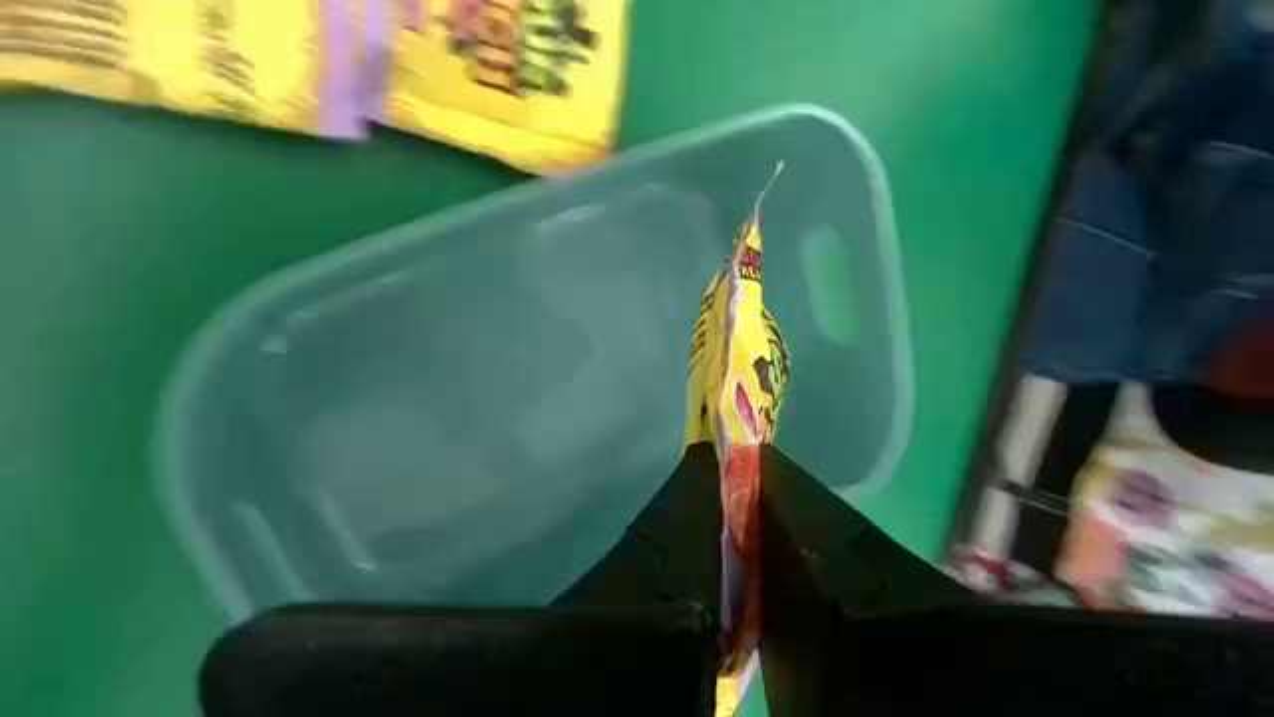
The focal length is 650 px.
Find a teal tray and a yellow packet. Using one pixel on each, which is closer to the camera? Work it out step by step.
Teal tray: at (401, 439), depth ≈ 16.6 cm
Yellow packet: at (737, 359), depth ≈ 10.3 cm
Compare the depths: 10.3 < 16.6
Answer: yellow packet
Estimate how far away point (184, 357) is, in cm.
13.9
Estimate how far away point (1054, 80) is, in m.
0.298
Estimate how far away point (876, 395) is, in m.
0.272
